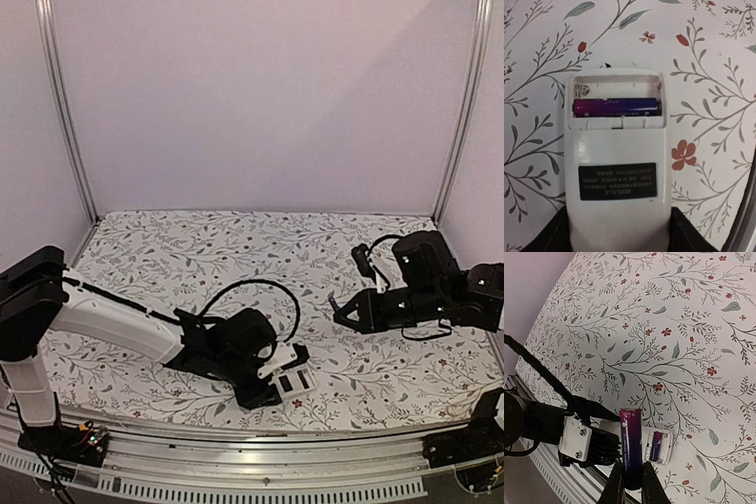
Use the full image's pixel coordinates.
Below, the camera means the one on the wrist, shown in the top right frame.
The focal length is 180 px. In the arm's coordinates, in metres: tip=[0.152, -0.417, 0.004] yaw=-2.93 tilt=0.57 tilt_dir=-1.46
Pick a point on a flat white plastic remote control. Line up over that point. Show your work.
Flat white plastic remote control: pixel (617, 154)
Spot straight below the gripper: (619, 216)
Offset right in the picture ≈ -0.001 m
Offset up in the picture ≈ 0.037 m
Picture right, in the arm's axes = (cos(yaw), sin(yaw)) = (cos(-2.93), sin(-2.93)) = (-0.978, -0.210)
Picture up, in the arm's axes = (-sin(yaw), cos(yaw)) = (0.210, -0.978)
Move = offset right · picture right + offset up · picture up = -0.001 · (-0.978, -0.210) + 0.037 · (0.210, -0.978) = (0.009, -0.036) m
Goal = tip + move = (0.152, -0.417) + (0.009, -0.036) = (0.161, -0.453) m
Length of the move = √(0.009² + (-0.036)²) = 0.037 m
Lined up before the move (within 0.02 m)? 0.037 ≥ 0.02, so no
